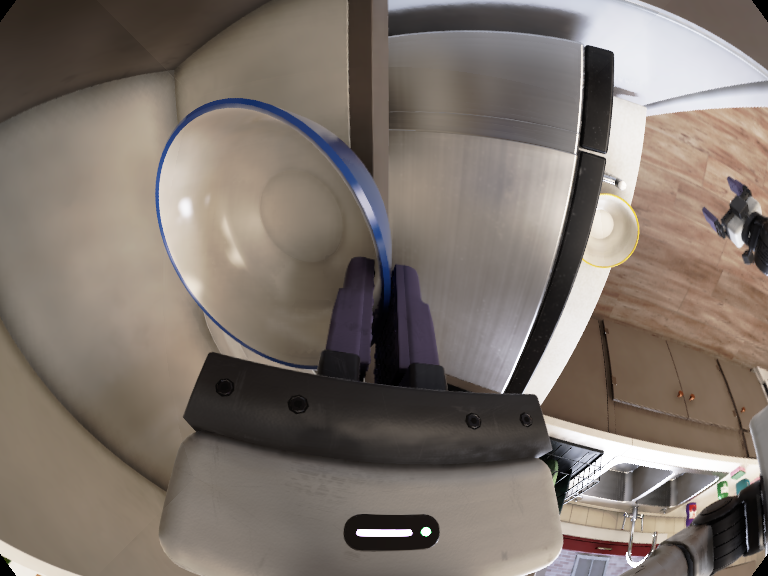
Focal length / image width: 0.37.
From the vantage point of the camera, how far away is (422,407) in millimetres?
64

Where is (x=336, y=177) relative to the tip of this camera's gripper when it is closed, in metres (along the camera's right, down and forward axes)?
(-0.020, -0.059, 0.004)

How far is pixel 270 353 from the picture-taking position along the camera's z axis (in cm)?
16.7

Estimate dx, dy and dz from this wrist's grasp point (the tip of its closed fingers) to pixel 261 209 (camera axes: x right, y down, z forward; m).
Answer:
(-0.077, -0.054, 0.037)

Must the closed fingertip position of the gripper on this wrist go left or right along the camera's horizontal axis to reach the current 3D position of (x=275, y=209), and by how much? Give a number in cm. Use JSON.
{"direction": "left", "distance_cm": 6.5}

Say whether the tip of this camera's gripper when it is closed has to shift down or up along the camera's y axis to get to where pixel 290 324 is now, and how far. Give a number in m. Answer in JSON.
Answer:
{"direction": "down", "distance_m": 0.022}

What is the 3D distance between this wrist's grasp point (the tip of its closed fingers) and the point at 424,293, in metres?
0.26

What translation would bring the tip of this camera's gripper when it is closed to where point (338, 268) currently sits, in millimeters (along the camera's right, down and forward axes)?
(-24, -14, 39)

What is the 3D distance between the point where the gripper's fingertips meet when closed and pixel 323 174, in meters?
0.07

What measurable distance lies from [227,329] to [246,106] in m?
0.14

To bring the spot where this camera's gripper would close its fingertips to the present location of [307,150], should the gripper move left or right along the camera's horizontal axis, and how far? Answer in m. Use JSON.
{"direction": "left", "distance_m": 0.035}

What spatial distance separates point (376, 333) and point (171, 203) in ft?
0.47

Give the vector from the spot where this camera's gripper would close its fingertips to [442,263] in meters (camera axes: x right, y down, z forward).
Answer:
(0.077, -0.033, 0.216)

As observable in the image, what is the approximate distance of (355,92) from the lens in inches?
5.65

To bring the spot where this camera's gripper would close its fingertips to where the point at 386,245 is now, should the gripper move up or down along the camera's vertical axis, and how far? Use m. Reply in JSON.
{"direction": "up", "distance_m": 0.017}

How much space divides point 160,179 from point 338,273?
0.401ft

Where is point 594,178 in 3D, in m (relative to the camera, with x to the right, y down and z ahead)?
(0.207, -0.108, 0.208)

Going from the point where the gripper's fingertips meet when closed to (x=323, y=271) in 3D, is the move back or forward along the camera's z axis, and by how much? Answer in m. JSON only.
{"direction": "forward", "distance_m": 0.046}

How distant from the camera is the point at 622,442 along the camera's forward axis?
63.5cm

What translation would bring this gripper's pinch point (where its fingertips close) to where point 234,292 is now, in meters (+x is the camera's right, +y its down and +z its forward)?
(-0.101, 0.001, 0.048)
